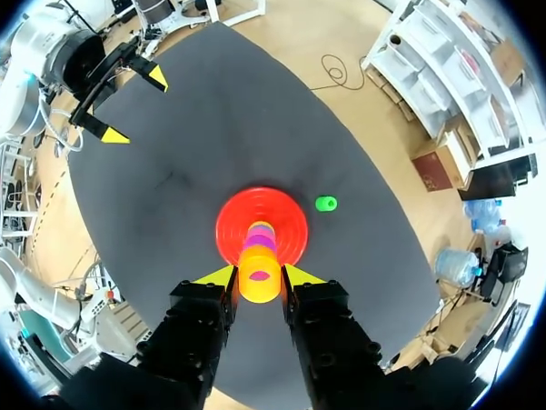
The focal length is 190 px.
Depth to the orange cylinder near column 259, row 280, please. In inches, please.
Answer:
4.3 inches
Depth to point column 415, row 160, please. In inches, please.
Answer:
44.3 inches
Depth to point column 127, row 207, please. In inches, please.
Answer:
14.0 inches
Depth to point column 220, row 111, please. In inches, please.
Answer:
14.3 inches
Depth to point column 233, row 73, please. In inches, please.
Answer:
14.4 inches
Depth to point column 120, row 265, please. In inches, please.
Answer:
13.8 inches
